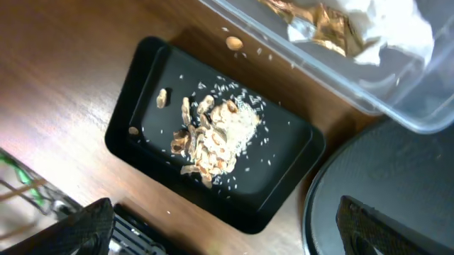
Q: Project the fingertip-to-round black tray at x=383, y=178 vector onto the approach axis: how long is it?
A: roughly 17.9 centimetres
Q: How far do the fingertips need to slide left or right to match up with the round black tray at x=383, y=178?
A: 21.3 centimetres right
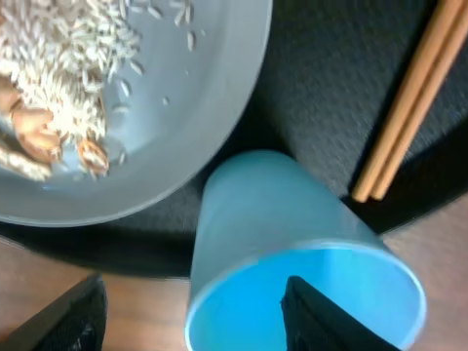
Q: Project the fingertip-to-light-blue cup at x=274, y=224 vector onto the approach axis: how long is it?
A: roughly 0.8 centimetres
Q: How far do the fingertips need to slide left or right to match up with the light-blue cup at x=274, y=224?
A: 2.4 centimetres right
